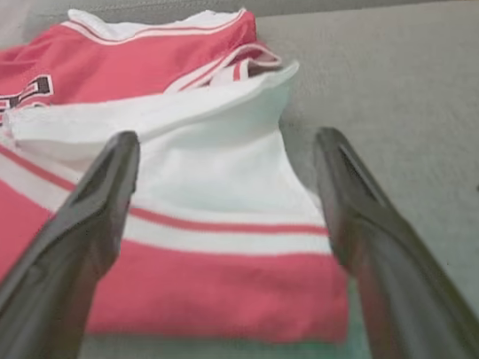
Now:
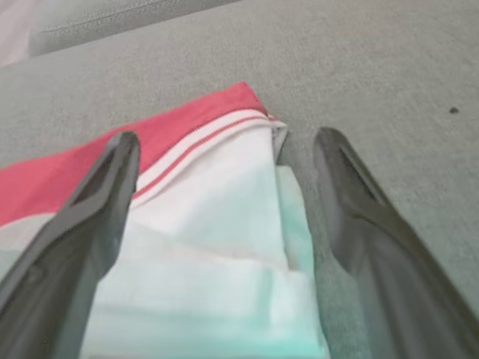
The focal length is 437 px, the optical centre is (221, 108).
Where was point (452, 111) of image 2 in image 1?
out of view
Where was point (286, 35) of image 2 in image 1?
[303, 68]
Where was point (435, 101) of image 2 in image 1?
[461, 173]
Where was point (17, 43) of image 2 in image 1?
[11, 17]
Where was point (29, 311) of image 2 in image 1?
on the gripper
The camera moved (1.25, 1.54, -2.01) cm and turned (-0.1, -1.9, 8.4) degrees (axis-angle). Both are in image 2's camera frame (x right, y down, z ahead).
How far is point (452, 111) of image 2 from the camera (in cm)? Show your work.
In image 1: out of view, so can't triangulate
Depth ≈ 19.6 cm
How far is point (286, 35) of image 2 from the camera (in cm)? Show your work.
In image 1: (303, 68)
Lens distortion: small
Without the rotation = (303, 68) rotated by (0.1, 1.9, -8.4) degrees = (311, 54)
Parallax in x = 311 − 286 = 25 px
Pixels from centre = 311 − 221 = 90 px
Depth = (focal length × move right − pixels from centre × move ahead) / parallax = (437 × 1.25 − 90 × (-2.01)) / 25 = (546.25 − (-180.9)) / 25 = 727.15 / 25 = 29.1 cm
